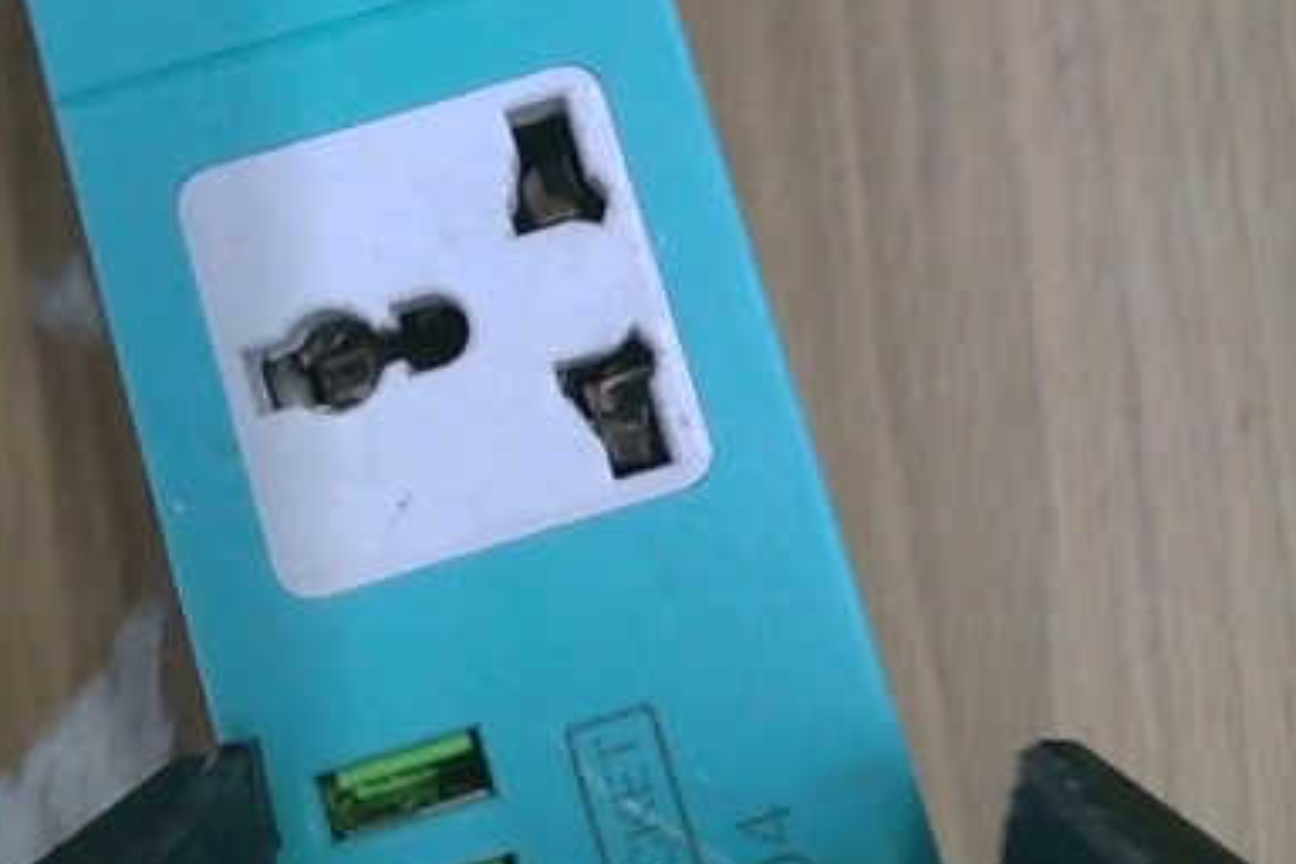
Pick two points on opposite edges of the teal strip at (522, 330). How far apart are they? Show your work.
Real size: about 4.5 cm
Endpoints: (139, 438), (753, 266)
Size in pixels = sqrt((753 - 139)^2 + (438 - 266)^2) = 638 px
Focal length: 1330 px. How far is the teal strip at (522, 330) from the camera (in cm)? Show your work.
Distance = focal length * real size / size in pixels = 1330 * 4.5 / 638 = 9.4 cm
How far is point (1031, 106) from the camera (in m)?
0.134
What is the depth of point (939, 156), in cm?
13.3
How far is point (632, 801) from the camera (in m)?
0.090
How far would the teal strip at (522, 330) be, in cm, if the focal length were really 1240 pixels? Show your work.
Distance = focal length * real size / size in pixels = 1240 * 4.5 / 638 = 8.7 cm
